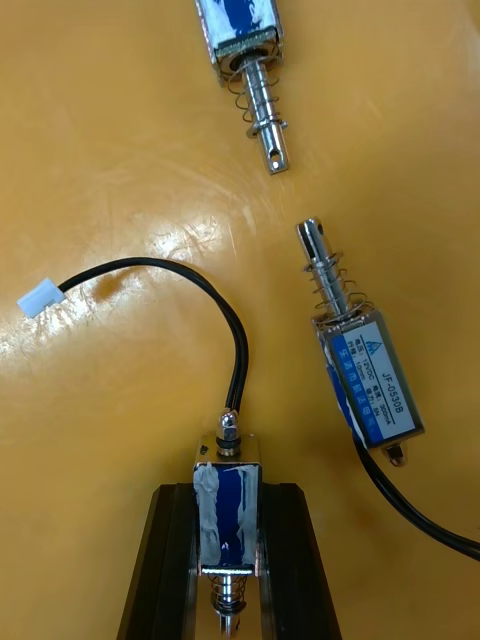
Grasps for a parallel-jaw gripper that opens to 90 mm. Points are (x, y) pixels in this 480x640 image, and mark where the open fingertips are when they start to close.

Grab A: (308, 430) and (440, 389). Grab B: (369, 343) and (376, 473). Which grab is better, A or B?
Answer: A

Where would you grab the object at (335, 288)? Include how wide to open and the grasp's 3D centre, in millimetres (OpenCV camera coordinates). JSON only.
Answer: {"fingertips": [[267, 356], [416, 296]], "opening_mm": 38, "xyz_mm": [26, 4, 93]}

